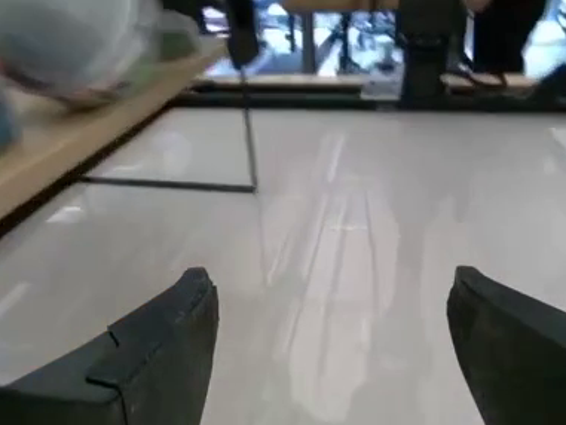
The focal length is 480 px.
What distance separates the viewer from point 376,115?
0.681 meters

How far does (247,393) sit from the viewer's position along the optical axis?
11.20 inches

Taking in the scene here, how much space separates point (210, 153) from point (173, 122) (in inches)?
5.92

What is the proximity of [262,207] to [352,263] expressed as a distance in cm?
12.8

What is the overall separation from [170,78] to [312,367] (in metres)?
0.206

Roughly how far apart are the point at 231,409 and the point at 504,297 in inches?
8.77

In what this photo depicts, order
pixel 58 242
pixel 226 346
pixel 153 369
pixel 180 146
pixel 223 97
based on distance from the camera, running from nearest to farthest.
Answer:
pixel 153 369
pixel 226 346
pixel 58 242
pixel 180 146
pixel 223 97

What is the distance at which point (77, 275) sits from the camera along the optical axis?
15.71 inches

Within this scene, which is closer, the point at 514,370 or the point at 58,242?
the point at 514,370

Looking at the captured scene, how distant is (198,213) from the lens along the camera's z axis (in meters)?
0.474

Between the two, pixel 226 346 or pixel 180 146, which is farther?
pixel 180 146

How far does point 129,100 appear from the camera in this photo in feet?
0.889

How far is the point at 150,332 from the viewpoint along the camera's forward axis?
0.074 meters

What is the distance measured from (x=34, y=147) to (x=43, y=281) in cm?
21.8

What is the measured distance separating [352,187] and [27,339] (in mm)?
319

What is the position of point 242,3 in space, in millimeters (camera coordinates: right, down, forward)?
(-23, -121, 277)

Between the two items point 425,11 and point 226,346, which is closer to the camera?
point 226,346

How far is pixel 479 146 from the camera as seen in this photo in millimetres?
564

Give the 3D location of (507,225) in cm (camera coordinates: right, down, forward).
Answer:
(19.5, 1.1, 41.6)

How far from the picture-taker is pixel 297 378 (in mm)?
291

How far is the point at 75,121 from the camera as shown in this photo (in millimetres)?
243

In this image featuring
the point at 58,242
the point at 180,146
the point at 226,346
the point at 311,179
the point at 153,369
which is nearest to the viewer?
the point at 153,369

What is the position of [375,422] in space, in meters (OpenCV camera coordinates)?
(0.050, 0.114, 0.261)
